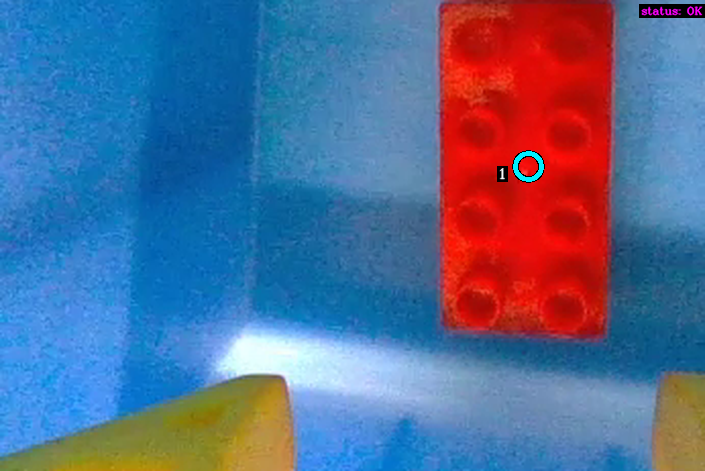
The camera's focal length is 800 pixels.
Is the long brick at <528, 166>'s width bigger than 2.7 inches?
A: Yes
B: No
B
